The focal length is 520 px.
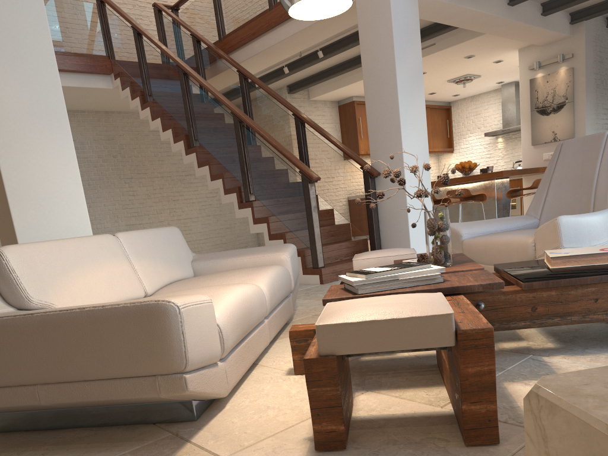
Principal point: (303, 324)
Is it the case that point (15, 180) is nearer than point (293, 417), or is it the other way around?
point (293, 417)

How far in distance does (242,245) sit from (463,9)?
6345 mm

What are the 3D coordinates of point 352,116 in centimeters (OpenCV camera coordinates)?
(96, -412, 1026)

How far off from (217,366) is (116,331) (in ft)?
1.47

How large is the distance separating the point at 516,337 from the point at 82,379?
198 centimetres

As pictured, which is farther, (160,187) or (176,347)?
(160,187)

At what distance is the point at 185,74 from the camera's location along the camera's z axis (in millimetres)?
6273

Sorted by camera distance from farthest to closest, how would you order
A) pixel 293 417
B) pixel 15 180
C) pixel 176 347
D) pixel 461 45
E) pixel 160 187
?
pixel 160 187 → pixel 461 45 → pixel 15 180 → pixel 293 417 → pixel 176 347

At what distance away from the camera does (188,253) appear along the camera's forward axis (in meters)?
3.64

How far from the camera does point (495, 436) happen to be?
4.95 feet

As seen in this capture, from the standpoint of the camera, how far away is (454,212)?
7.39 meters

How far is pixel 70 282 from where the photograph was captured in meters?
2.28

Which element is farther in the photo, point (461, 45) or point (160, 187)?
point (160, 187)

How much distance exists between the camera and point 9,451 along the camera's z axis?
1.95 meters

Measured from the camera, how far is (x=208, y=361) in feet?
6.21

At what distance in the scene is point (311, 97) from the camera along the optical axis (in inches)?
391

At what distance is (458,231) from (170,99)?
4.70 meters

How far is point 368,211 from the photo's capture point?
5732 mm

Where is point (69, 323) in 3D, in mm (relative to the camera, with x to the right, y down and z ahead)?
(-773, -4, 1708)

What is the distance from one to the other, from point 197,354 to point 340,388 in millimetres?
524

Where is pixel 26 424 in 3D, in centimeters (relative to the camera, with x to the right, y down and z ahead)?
(-114, 41, 213)

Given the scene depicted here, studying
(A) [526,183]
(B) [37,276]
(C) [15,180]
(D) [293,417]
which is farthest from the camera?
(A) [526,183]

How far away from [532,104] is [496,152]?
139 inches
